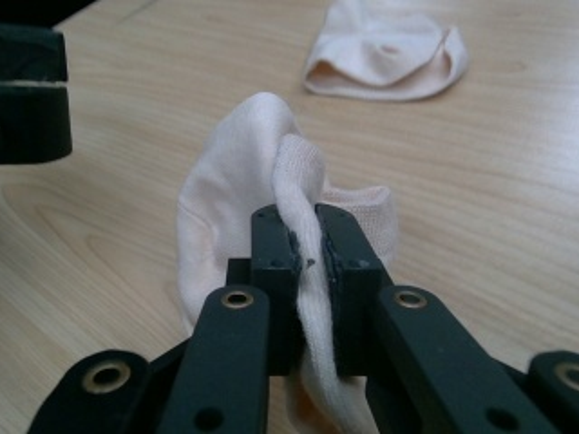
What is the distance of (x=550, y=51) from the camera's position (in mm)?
253

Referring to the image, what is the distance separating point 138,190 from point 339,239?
175 mm

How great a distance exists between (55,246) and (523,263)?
23.0 cm

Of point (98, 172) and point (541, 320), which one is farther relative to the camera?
point (98, 172)

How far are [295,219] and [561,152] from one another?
0.567 ft

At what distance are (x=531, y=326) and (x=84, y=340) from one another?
0.18 meters

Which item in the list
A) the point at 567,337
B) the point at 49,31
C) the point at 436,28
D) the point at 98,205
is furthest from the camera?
the point at 436,28

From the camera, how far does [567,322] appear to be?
15.0 cm

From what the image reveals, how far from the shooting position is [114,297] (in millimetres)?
184

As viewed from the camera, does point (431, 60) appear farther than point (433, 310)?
Yes

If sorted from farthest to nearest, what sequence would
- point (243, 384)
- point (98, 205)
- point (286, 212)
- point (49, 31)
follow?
point (98, 205), point (49, 31), point (286, 212), point (243, 384)

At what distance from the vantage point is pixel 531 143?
207mm

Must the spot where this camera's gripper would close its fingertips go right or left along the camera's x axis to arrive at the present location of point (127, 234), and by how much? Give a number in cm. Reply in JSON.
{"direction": "left", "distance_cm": 9.0}

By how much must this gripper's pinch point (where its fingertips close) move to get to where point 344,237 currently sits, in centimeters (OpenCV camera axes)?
(1.0, -0.2, -2.6)

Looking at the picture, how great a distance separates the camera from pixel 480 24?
0.929ft

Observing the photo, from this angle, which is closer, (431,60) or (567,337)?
(567,337)

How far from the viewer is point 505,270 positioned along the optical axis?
6.53 inches

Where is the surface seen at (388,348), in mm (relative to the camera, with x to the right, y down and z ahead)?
(16, 22, 66)

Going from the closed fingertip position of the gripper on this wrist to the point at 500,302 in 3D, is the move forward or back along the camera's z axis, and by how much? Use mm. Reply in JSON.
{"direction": "forward", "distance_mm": 45}

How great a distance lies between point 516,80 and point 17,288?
11.94 inches

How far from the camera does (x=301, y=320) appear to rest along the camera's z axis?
0.08 metres

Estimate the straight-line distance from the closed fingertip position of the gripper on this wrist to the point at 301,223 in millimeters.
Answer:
20

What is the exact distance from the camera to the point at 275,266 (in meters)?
0.08

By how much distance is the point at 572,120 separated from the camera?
213mm

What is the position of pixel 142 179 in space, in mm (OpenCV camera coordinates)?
(-90, -23, 234)

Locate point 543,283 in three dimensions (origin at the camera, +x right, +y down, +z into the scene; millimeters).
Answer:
(100, 26, 161)

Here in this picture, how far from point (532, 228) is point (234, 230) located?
0.437ft
